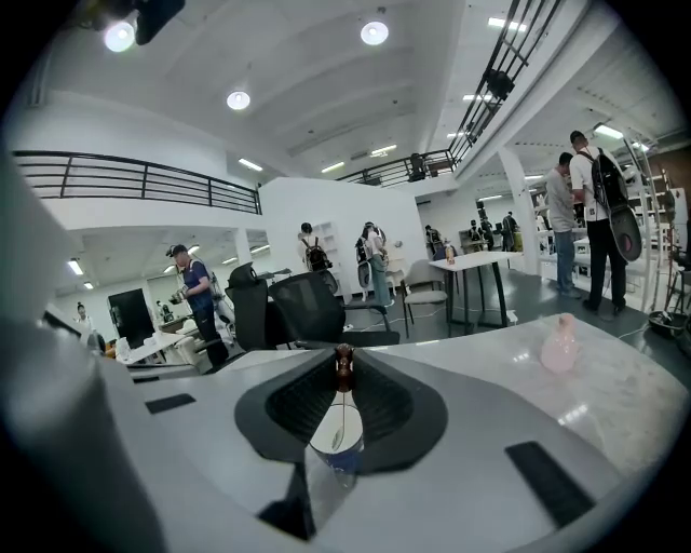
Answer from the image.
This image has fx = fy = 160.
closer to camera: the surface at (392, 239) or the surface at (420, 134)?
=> the surface at (392, 239)
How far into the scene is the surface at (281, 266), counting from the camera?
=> 4.09 metres
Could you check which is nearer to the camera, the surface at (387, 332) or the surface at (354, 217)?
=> the surface at (387, 332)
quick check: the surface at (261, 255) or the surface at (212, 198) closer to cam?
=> the surface at (212, 198)
